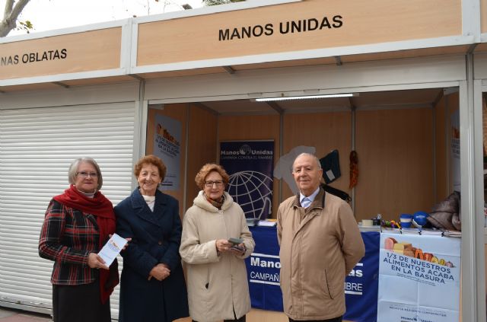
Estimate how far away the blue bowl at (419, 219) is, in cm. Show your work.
Edge pixels: (412, 216), (428, 216)
Real span ≈ 15.4 cm
Apparent span = 428 - 412 = 16 px
Focal length ≈ 390 px
Depth = focal length × real span / apparent span = 390 × 15.4 / 16 = 375.4 cm
